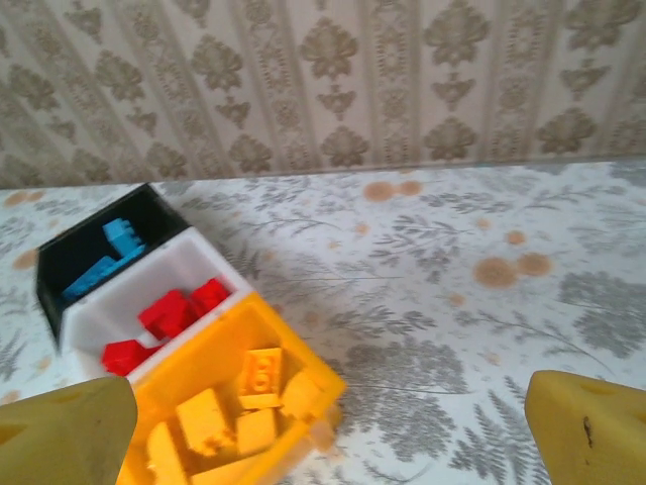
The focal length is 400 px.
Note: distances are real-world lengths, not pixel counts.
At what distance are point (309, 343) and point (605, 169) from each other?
1.346ft

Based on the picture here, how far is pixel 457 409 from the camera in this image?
32.6 cm

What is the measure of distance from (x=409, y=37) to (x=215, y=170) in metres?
0.34

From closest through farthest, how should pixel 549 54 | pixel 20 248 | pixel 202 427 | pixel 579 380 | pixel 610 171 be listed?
pixel 579 380 → pixel 202 427 → pixel 549 54 → pixel 610 171 → pixel 20 248

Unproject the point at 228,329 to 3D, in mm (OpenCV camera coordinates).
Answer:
(-83, 74, 334)

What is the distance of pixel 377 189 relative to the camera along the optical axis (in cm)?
52.0

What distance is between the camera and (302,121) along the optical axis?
0.53m

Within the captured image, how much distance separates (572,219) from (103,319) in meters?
0.51

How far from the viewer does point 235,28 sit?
1.475 ft

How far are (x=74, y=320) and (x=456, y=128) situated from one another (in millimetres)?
484

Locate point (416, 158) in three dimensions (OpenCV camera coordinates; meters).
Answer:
(0.126, -0.117, 0.551)

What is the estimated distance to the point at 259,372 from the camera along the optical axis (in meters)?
0.35

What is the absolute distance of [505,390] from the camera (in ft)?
1.08

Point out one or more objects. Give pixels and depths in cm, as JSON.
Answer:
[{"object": "orange legos", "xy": [260, 375], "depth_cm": 34.6}, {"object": "orange bin", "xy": [207, 338], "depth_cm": 32.2}]

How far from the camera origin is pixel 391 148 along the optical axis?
1.785 feet

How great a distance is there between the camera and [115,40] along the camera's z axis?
47.9 centimetres

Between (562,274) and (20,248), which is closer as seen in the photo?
(562,274)

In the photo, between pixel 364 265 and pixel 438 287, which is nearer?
pixel 438 287
